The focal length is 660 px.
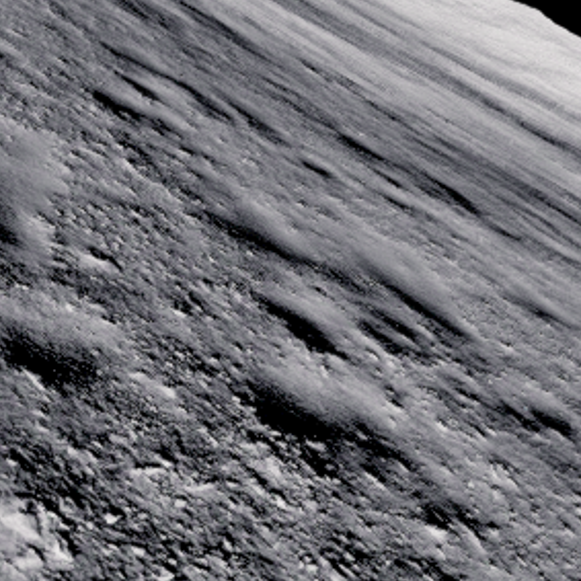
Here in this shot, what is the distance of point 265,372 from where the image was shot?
12.4ft

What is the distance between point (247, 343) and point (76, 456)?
5.12ft

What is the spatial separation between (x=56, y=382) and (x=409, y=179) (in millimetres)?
8524

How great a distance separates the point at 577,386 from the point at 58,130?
203 inches

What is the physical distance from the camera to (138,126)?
612 centimetres

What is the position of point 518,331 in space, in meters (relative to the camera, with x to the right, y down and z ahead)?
(2.24, 0.38, 6.93)

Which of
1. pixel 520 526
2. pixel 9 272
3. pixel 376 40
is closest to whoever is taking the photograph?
pixel 9 272

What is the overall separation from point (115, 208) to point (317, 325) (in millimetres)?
1622

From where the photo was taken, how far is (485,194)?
1282 centimetres

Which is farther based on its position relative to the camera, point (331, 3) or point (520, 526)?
point (331, 3)

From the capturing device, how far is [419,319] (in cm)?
582

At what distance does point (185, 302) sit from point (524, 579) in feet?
7.53

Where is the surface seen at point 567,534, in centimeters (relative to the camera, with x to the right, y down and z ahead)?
(160, 142, 416)

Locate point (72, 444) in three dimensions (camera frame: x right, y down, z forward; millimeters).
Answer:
(-869, 602, 2544)

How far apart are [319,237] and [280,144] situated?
255cm

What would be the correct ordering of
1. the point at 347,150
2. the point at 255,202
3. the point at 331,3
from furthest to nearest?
the point at 331,3, the point at 347,150, the point at 255,202

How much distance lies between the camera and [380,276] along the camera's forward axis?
20.4 feet

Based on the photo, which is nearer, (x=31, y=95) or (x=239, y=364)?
(x=239, y=364)

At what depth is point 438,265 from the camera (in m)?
7.42

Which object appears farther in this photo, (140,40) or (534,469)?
(140,40)

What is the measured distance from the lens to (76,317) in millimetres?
3217

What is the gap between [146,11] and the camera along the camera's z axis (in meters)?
11.4

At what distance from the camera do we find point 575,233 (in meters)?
14.1
